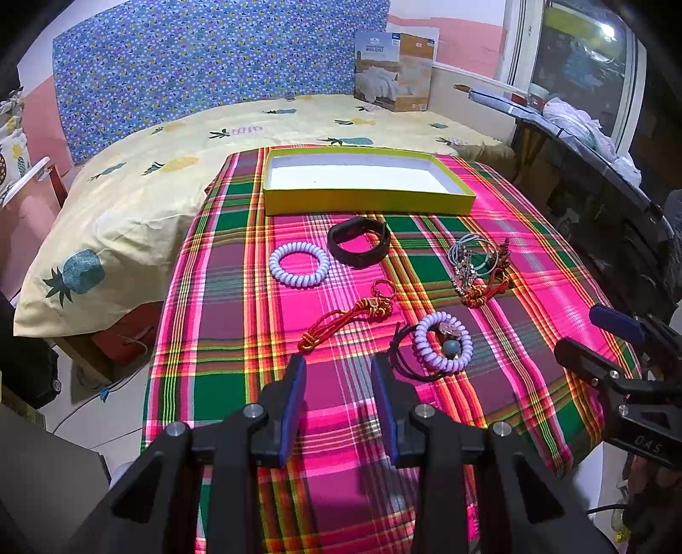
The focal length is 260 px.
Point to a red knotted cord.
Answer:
[341,320]

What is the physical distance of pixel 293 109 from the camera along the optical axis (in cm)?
104.8

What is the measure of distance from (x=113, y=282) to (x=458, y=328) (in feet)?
1.98

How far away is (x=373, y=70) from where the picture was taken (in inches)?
44.33

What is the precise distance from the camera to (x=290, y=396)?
0.09m

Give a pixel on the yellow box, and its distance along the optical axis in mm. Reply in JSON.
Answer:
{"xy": [367, 200], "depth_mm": 293}

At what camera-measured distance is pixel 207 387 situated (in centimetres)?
15.5

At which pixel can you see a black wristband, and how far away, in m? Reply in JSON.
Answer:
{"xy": [359, 241], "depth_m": 0.268}

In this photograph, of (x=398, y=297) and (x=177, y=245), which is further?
(x=177, y=245)

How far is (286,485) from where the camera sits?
0.12m

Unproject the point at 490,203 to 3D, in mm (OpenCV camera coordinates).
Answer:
(263, -154, 377)

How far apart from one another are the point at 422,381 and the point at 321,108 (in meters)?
1.36

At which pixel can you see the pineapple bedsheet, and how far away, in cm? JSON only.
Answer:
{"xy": [128, 205], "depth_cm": 41.7}

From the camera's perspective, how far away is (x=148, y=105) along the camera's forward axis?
775 millimetres

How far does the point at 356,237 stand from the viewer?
27.2 cm

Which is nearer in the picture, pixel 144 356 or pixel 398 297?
pixel 398 297

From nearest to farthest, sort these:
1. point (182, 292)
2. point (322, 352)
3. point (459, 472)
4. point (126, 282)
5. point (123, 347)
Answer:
point (459, 472) < point (322, 352) < point (182, 292) < point (126, 282) < point (123, 347)

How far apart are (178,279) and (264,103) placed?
133.2 cm

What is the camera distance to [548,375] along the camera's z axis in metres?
0.17

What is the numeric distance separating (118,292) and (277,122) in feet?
2.75

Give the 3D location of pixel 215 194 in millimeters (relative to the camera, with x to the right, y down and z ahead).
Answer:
(-167, -134, 315)
